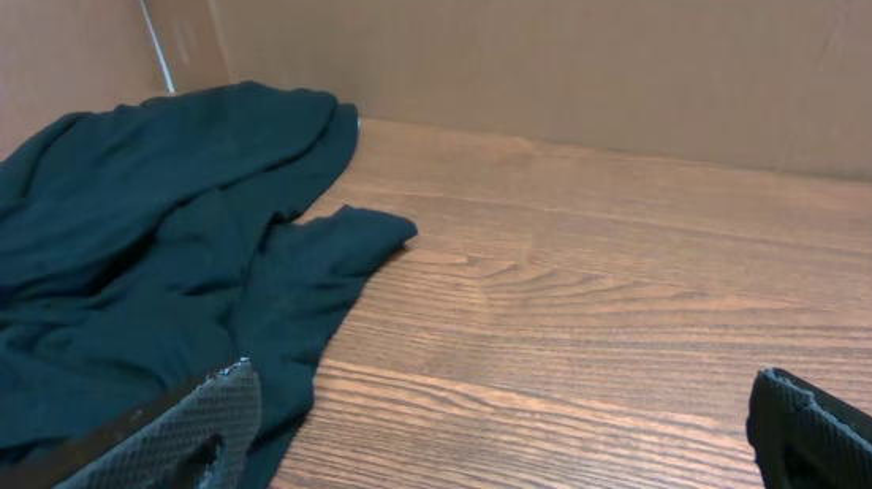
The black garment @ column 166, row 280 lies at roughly 31.9 cm from the camera.
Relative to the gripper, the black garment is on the left.
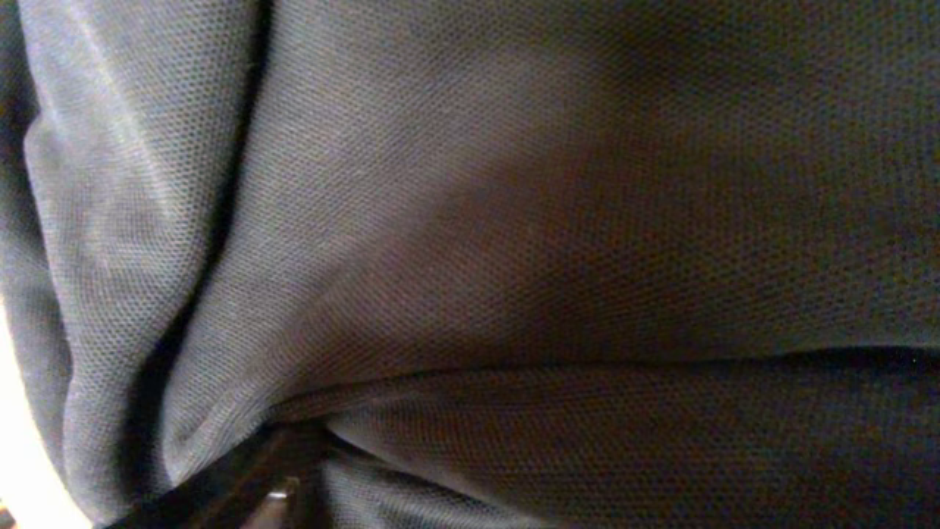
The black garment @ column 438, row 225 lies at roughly 7.7 cm from the camera.
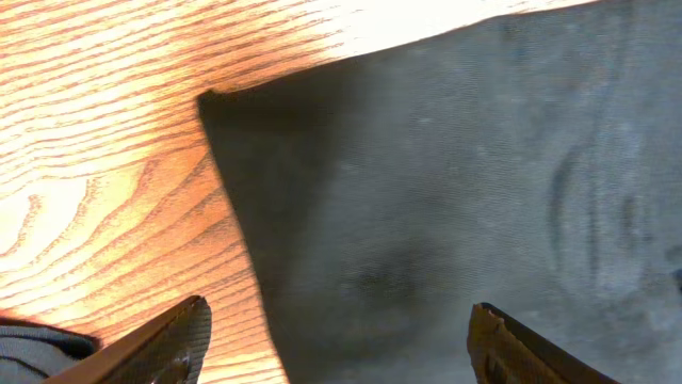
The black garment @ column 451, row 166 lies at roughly 16.6 cm from the camera.
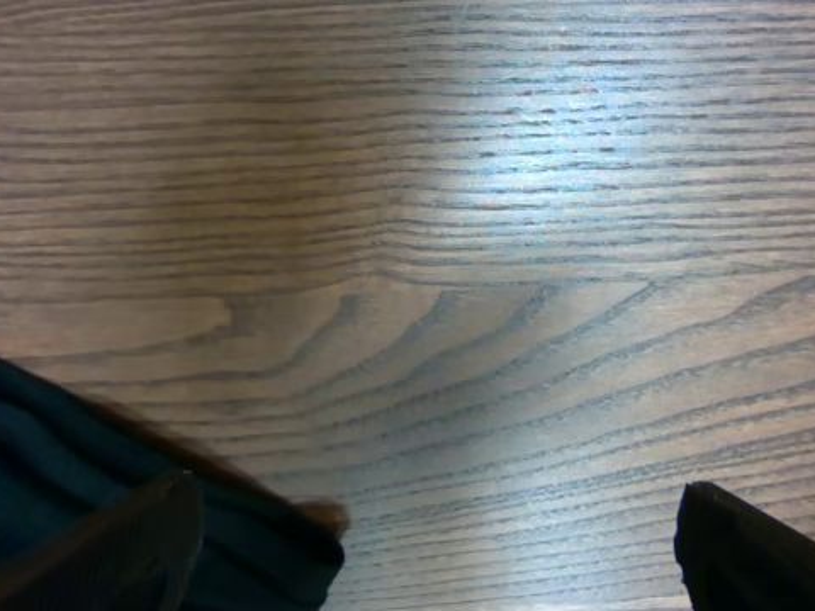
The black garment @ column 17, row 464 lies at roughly 17.1 cm from the camera.
